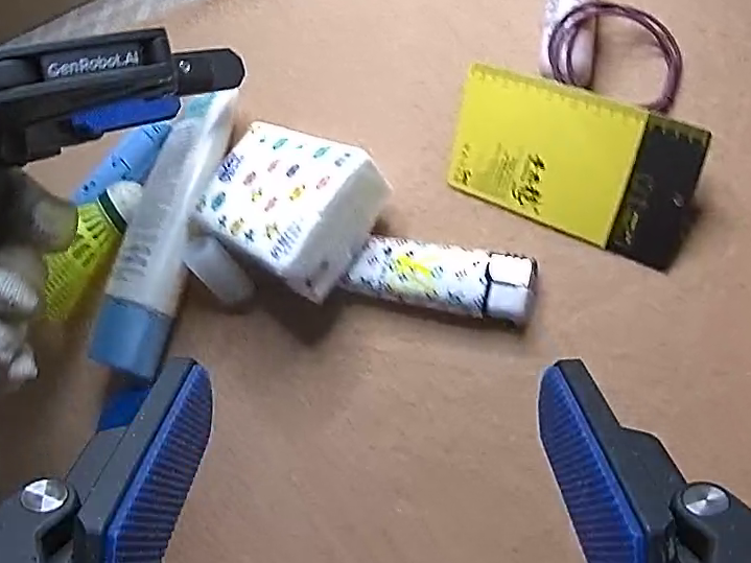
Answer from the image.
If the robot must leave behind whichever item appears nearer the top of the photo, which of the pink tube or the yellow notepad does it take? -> the yellow notepad
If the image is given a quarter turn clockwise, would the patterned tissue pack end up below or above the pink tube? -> above
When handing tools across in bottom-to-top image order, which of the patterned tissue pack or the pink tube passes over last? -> the pink tube
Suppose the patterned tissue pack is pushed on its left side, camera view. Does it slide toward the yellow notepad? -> yes
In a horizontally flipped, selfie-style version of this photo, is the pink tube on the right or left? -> left
